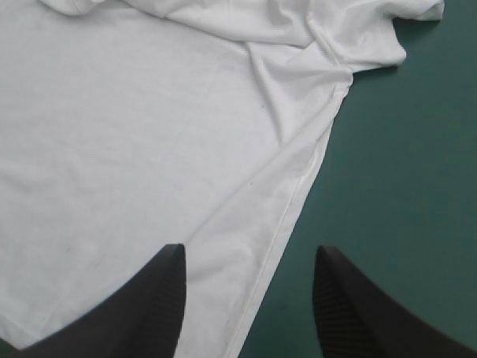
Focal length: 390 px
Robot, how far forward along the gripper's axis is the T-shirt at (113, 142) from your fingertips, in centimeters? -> 31.0 cm
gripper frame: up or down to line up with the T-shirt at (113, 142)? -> down
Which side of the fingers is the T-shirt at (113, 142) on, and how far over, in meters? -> left: 0.147 m
